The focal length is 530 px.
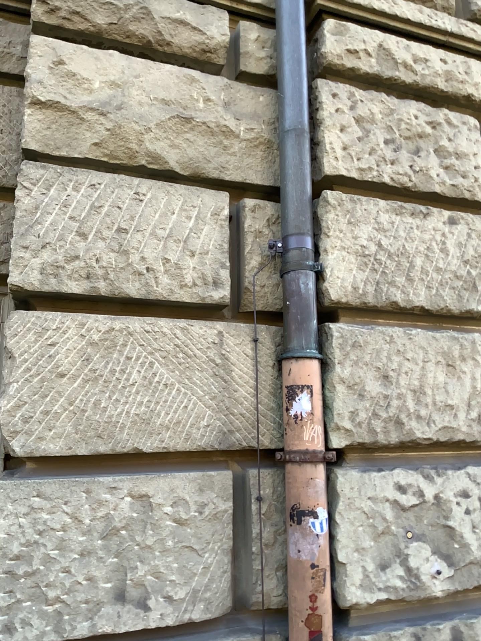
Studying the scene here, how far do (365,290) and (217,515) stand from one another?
955 millimetres

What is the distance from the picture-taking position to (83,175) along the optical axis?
1.82 meters

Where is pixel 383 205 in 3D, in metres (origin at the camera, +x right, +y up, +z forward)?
(0.56, 0.42, 2.08)

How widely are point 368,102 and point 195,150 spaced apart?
2.51 feet

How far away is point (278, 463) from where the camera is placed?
6.06 feet

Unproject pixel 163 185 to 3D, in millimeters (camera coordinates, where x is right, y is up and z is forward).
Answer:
(-277, 465, 1920)

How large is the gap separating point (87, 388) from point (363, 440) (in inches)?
36.9

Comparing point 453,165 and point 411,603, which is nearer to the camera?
point 411,603

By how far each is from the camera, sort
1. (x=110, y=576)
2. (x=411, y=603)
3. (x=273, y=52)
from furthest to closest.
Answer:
(x=273, y=52), (x=411, y=603), (x=110, y=576)

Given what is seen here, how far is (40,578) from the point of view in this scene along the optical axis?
150cm

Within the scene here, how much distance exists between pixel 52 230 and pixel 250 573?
131cm

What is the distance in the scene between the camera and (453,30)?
250cm

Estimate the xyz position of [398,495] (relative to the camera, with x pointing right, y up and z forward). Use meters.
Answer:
(0.54, -0.62, 1.81)

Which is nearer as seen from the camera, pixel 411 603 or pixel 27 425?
pixel 27 425

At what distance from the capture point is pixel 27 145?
182 cm

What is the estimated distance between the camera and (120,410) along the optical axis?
5.53 feet

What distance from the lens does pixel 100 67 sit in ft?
6.37

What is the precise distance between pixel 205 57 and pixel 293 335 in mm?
1171

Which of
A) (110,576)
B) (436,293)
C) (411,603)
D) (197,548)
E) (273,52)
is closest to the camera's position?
(110,576)

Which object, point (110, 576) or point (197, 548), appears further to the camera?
point (197, 548)

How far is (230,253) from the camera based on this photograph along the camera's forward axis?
1965 mm

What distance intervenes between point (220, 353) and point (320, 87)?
3.75 ft

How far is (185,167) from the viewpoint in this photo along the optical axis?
79.0 inches
